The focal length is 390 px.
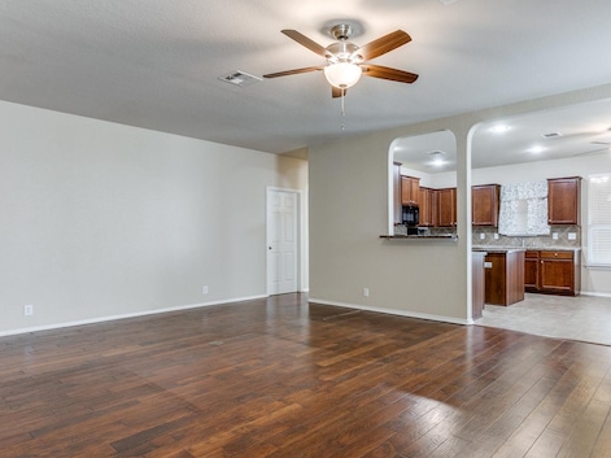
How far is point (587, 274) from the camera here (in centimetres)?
733

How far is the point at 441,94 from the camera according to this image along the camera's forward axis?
442cm

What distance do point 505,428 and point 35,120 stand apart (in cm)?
610

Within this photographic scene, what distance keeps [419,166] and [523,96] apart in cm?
479

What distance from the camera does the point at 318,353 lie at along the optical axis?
153 inches

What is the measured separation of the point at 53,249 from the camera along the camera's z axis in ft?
17.9

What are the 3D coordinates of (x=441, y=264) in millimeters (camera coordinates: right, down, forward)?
(1903, 488, 5278)

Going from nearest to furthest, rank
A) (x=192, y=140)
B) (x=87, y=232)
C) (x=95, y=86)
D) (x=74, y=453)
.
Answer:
(x=74, y=453)
(x=95, y=86)
(x=87, y=232)
(x=192, y=140)

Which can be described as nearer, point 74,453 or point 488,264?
point 74,453

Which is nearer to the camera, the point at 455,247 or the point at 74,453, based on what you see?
the point at 74,453

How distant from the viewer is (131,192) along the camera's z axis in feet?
20.2

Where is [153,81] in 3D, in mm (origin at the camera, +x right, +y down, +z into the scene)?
(-1556, -1533, 4380)

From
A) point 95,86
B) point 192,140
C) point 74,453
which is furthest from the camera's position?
point 192,140

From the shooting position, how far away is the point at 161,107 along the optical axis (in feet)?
17.2

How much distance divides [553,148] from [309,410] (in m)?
6.81

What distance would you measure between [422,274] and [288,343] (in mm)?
2280

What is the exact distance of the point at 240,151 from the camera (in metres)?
7.50

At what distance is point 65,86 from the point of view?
4.60 m

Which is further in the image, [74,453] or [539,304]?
[539,304]

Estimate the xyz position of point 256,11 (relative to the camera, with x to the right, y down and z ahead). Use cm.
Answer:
(-34, -157, 298)

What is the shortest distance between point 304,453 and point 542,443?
1.33m

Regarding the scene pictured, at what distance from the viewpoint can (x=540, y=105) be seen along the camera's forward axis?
438 cm

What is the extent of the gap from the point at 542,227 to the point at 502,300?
2623mm
